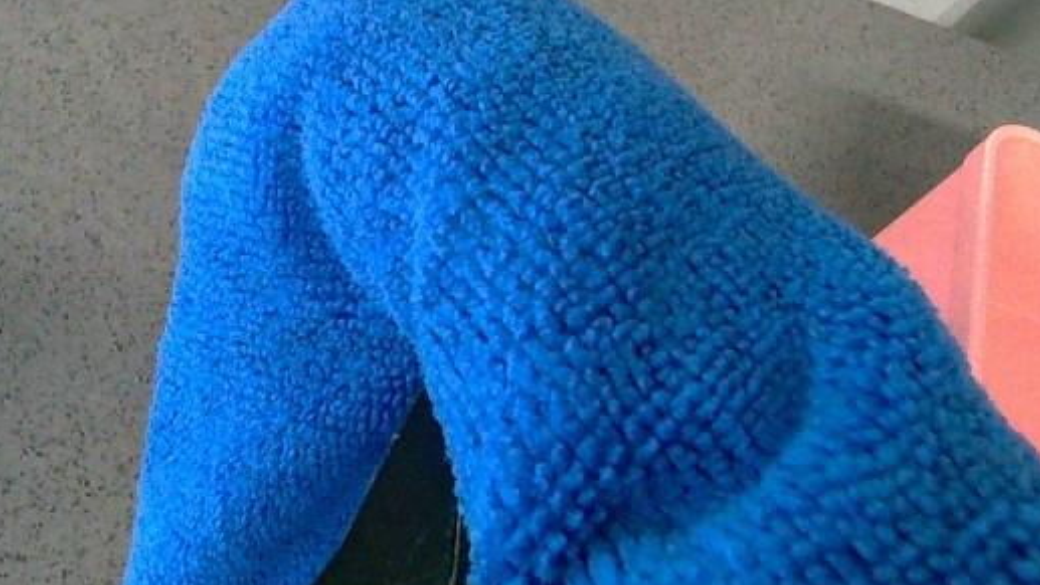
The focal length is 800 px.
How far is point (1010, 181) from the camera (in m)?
0.29
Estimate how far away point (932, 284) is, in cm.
27.6
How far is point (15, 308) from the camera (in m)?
0.33
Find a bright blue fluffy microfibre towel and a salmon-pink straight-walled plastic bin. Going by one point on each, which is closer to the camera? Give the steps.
Bright blue fluffy microfibre towel: pixel (725, 441), depth ~ 6.1 cm
Salmon-pink straight-walled plastic bin: pixel (972, 240), depth ~ 26.2 cm
Compare the depths: 6.1 < 26.2
Closer: bright blue fluffy microfibre towel
